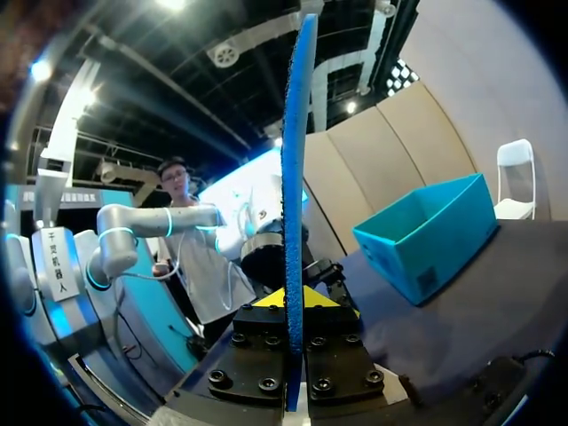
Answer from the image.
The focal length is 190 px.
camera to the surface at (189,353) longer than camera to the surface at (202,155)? No
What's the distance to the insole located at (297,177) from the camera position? 0.06 m
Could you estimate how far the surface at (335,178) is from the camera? 2.07 m
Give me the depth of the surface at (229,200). 1.86 m
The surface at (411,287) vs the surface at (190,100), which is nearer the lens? The surface at (411,287)
